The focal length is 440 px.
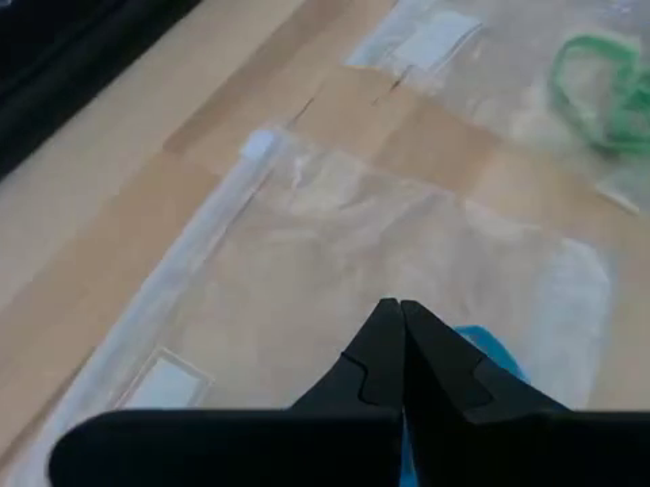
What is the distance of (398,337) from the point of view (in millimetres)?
82

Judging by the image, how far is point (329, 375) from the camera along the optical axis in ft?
0.220

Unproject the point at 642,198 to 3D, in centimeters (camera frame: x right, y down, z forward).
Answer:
(12.4, -1.8, 16.1)

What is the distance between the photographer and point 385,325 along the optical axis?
0.087m

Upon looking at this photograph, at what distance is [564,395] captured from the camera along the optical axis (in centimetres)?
13.4

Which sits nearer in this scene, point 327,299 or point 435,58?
point 327,299

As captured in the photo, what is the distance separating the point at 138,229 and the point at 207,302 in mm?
47

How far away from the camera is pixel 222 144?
20.3 cm

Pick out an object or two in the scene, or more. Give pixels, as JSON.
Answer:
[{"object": "clear bag", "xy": [385, 257]}]

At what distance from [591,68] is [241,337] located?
0.638ft

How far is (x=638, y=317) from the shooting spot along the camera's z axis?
0.142m

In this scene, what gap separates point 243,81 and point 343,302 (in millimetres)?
126

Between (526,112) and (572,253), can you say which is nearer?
(572,253)

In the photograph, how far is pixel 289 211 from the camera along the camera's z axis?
0.593 ft

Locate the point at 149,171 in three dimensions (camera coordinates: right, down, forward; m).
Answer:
(-0.077, -0.032, 0.201)

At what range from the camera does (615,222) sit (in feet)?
0.519

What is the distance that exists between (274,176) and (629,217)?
5.61 inches

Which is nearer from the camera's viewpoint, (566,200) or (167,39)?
(566,200)
